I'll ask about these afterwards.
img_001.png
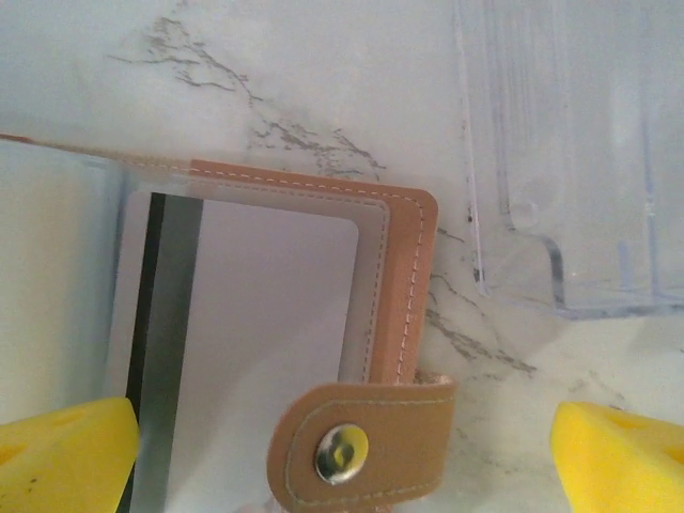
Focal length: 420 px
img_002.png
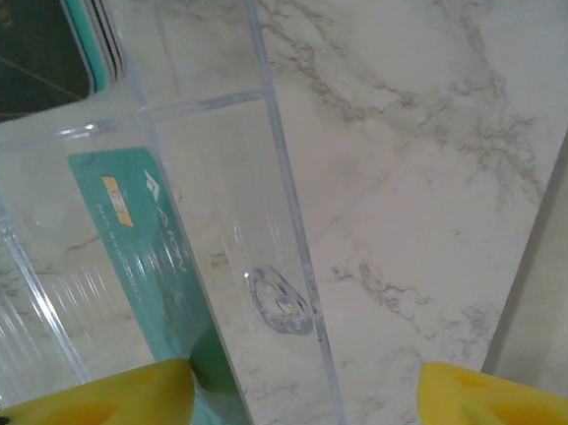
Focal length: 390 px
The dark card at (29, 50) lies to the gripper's left.
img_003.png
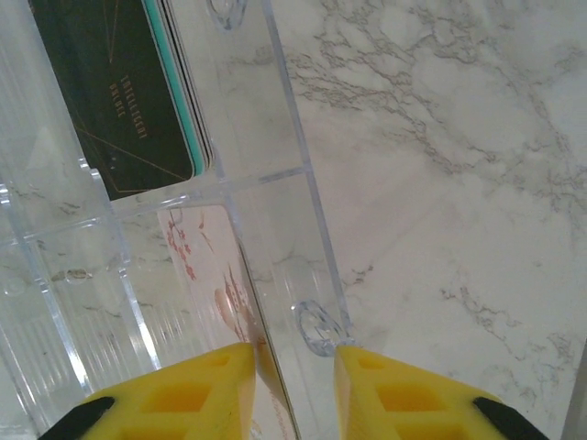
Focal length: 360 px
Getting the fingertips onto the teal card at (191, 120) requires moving 23 mm to the left, 59 mm up and 9 mm forward.
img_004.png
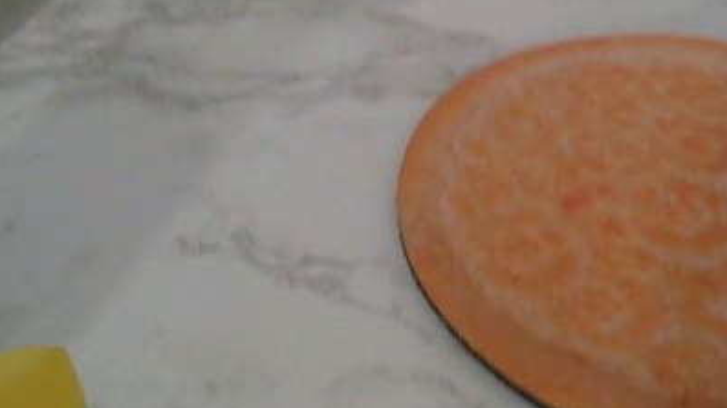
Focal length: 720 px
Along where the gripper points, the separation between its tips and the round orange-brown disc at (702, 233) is 141 mm.
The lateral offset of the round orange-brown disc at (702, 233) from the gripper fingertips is 91 mm to the right.
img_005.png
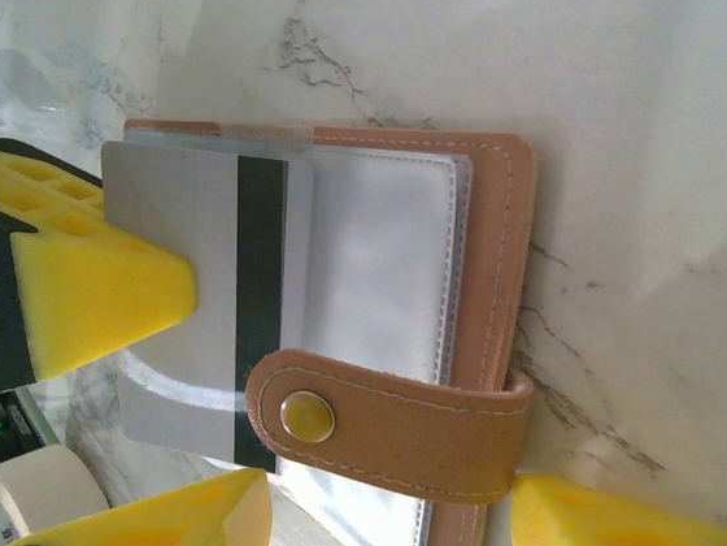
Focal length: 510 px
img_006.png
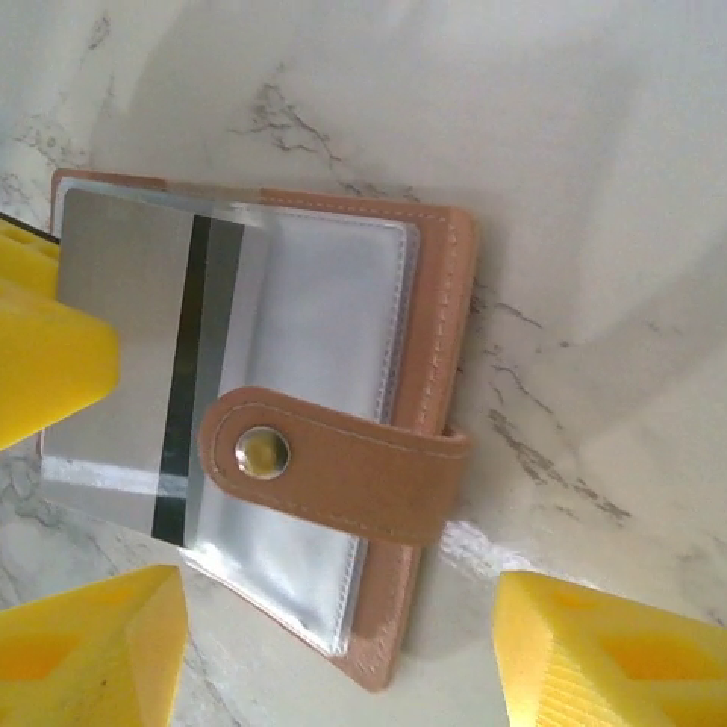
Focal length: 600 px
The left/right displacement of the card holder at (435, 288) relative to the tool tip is 18 mm to the right.
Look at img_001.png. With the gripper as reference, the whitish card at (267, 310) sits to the left.
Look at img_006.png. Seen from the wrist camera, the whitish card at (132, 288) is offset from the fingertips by 48 mm to the left.
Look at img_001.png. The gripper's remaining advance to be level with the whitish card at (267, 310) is 9 mm.
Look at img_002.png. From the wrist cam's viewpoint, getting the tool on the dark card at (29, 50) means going up.
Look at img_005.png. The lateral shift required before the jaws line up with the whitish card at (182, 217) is 52 mm to the left.
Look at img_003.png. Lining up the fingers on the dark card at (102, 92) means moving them 49 mm to the left and 64 mm up.
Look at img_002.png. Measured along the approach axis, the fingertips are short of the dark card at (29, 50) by 61 mm.
